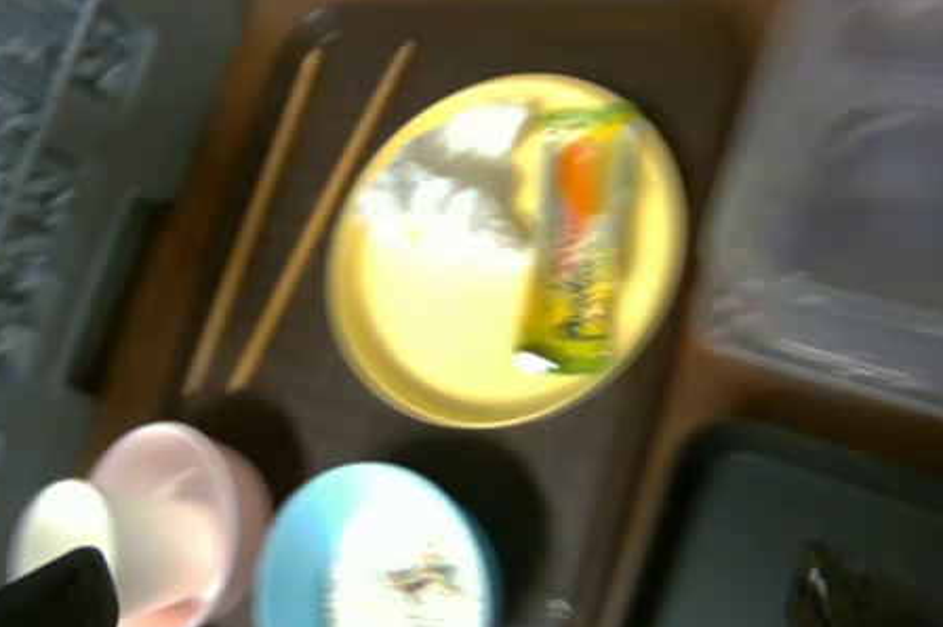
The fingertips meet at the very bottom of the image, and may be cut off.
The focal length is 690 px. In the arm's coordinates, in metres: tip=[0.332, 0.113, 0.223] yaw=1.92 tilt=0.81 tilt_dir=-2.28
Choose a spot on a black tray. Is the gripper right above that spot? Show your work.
Black tray: at (539, 476)
Where the gripper would land: (682, 559)
Offset right in the image ≈ -0.062 m
Offset up in the image ≈ 0.037 m
Image right, in the arm's axes = (cos(yaw), sin(yaw)) = (cos(1.92), sin(1.92)) = (-0.342, 0.940)
Image up, in the arm's axes = (-sin(yaw), cos(yaw)) = (-0.940, -0.342)
Move = offset right × image right + offset up × image up = -0.062 × (-0.342, 0.940) + 0.037 × (-0.940, -0.342) = (-0.014, -0.071) m
New position = tip + move = (0.332, 0.113) + (-0.014, -0.071) = (0.318, 0.042) m
Length of the move = √((-0.014)² + (-0.071)²) = 0.072 m
Lined up (within 0.02 m)? 0.072 ≥ 0.02, so no
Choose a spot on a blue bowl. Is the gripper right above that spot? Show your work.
Blue bowl: at (382, 484)
Where the gripper would land: (682, 559)
Offset right in the image ≈ -0.130 m
Offset up in the image ≈ 0.032 m
Image right, in the arm's axes = (cos(yaw), sin(yaw)) = (cos(1.92), sin(1.92)) = (-0.342, 0.940)
Image up, in the arm's axes = (-sin(yaw), cos(yaw)) = (-0.940, -0.342)
Move = offset right × image right + offset up × image up = -0.130 × (-0.342, 0.940) + 0.032 × (-0.940, -0.342) = (0.014, -0.133) m
New position = tip + move = (0.332, 0.113) + (0.014, -0.133) = (0.346, -0.020) m
Length of the move = √(0.014² + (-0.133)²) = 0.134 m
Lined up (within 0.02 m)? 0.134 ≥ 0.02, so no
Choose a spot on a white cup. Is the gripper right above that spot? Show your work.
White cup: at (152, 533)
Where the gripper would land: (682, 559)
Offset right in the image ≈ -0.277 m
Offset up in the image ≈ 0.008 m
Image right, in the arm's axes = (cos(yaw), sin(yaw)) = (cos(1.92), sin(1.92)) = (-0.342, 0.940)
Image up, in the arm's axes = (-sin(yaw), cos(yaw)) = (-0.940, -0.342)
Move = offset right × image right + offset up × image up = -0.277 × (-0.342, 0.940) + 0.008 × (-0.940, -0.342) = (0.087, -0.263) m
New position = tip + move = (0.332, 0.113) + (0.087, -0.263) = (0.419, -0.150) m
Length of the move = √(0.087² + (-0.263)²) = 0.277 m
Lined up (within 0.02 m)? 0.277 ≥ 0.02, so no
